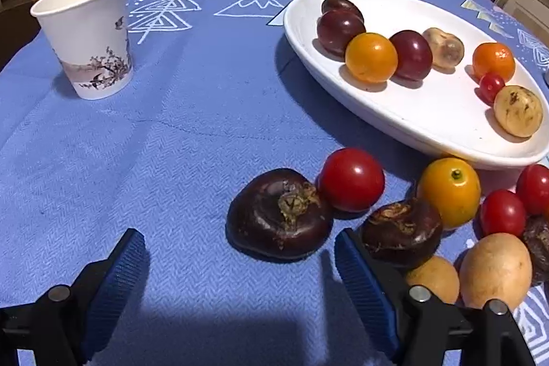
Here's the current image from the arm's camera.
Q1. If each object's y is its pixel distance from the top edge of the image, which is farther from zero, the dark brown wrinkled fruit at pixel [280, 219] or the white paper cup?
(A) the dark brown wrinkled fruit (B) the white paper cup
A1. (A) the dark brown wrinkled fruit

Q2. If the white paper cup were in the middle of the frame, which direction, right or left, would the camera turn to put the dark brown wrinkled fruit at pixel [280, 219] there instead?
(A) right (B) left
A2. (A) right

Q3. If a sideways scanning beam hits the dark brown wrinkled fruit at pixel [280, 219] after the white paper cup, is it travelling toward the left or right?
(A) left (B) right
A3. (B) right

